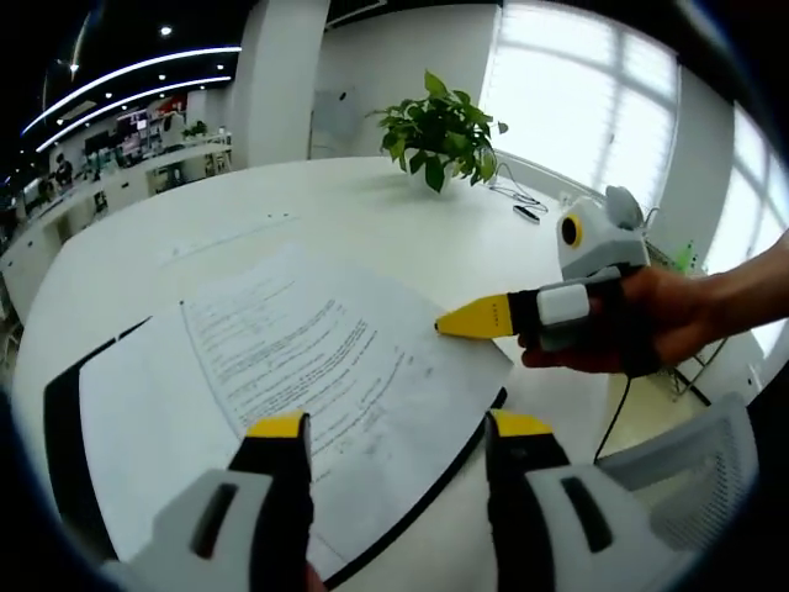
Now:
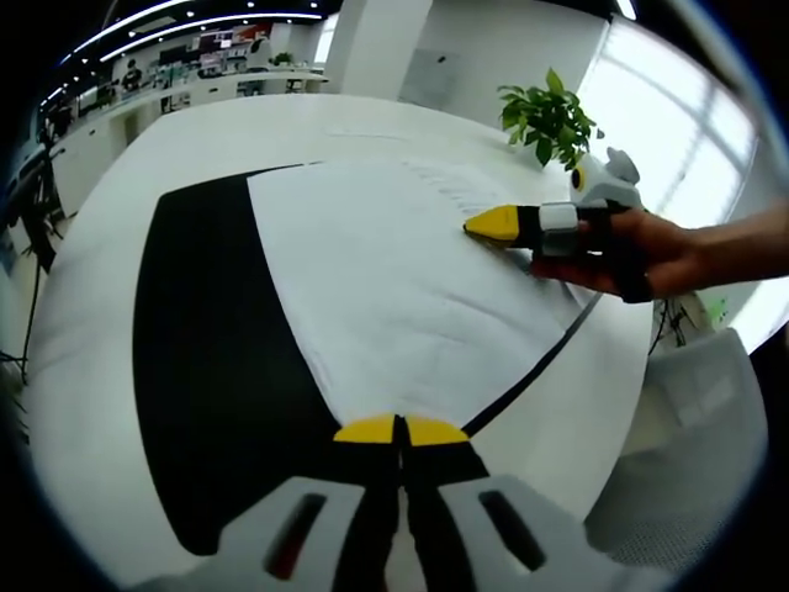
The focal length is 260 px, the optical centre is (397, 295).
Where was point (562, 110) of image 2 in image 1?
[449, 115]
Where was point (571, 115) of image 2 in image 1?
[462, 117]
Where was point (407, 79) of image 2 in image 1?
[314, 127]
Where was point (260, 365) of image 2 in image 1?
out of view
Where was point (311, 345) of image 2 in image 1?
out of view
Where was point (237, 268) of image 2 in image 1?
out of view
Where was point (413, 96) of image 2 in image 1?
[326, 143]
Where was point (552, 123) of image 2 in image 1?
[438, 136]
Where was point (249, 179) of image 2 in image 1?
[82, 372]
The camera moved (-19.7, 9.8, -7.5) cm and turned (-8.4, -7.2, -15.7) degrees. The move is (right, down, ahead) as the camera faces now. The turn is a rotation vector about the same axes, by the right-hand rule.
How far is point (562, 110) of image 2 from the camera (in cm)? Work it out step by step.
Match in image 1: (449, 115)
Lens distortion: too large to triangulate
Depth by eye ~ 58.1 cm
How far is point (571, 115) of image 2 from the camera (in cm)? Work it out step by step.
Match in image 1: (462, 117)
Lens distortion: too large to triangulate
Depth by eye ~ 58.0 cm
